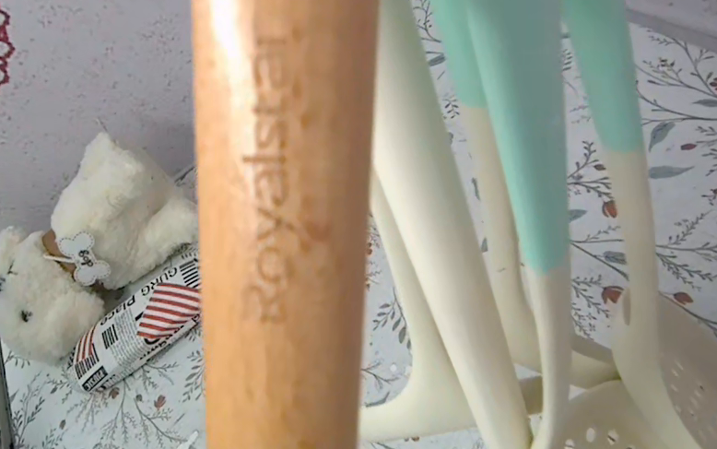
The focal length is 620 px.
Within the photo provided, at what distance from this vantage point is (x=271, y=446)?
0.07 meters

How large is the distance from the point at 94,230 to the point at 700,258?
0.51 metres

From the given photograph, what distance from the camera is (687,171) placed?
52.2cm

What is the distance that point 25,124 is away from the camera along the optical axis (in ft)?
2.24

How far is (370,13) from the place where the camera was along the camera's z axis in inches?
2.32

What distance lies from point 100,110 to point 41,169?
100 millimetres

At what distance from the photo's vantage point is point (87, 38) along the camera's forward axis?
2.219 feet

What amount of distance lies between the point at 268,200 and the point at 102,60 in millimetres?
727

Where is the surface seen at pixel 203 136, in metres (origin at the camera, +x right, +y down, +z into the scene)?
(-0.016, -0.008, 0.060)

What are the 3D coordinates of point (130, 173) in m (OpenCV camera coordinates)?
(-0.227, -0.047, 0.581)

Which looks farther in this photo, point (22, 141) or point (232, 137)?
point (22, 141)

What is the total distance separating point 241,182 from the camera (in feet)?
0.20

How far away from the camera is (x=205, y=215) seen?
0.06 m

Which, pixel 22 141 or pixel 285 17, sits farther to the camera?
pixel 22 141

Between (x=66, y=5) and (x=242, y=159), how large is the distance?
27.75 inches

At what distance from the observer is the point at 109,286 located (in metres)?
0.62

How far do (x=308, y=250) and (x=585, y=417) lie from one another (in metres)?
0.23

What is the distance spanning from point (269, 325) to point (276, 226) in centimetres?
1.0

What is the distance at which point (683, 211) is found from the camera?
503 mm

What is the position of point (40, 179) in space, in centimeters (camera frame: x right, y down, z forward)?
(-40.1, -5.4, 72.5)
